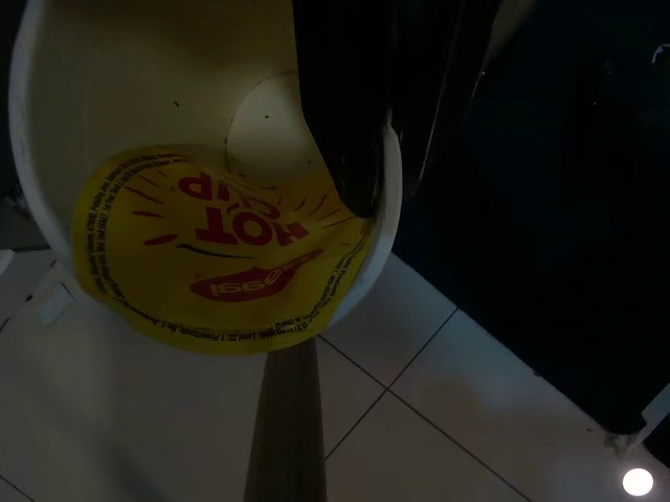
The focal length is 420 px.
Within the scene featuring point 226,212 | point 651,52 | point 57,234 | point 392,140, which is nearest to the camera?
point 392,140

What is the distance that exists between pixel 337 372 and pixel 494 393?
10.38 inches

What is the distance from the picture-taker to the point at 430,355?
27.26 inches

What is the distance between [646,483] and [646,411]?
12.5 centimetres

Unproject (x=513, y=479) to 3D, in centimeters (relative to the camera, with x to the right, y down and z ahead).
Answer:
(30.5, 37.8, 70.4)

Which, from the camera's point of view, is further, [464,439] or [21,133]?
[464,439]

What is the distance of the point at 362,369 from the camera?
70.6cm

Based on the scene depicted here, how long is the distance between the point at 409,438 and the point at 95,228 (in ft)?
2.33

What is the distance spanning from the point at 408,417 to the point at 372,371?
0.335ft

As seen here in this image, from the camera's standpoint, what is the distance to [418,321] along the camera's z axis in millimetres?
687

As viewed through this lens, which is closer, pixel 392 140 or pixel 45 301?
pixel 392 140

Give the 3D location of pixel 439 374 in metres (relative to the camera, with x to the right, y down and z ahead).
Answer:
(0.174, 0.196, 0.695)

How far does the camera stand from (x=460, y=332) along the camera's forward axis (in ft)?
2.24

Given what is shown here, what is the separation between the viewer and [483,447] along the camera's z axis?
2.307ft

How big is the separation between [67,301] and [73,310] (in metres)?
0.02

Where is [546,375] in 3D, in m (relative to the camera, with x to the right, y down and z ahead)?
(0.348, 0.194, 0.680)

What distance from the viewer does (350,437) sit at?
0.72 m

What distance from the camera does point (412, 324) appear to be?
689 millimetres

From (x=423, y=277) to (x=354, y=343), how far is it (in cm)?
15.9

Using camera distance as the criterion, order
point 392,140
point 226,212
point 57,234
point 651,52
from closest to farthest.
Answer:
point 392,140, point 57,234, point 226,212, point 651,52

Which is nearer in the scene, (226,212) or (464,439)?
(226,212)

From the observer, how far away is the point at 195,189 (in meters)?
0.13

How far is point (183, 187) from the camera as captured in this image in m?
0.12
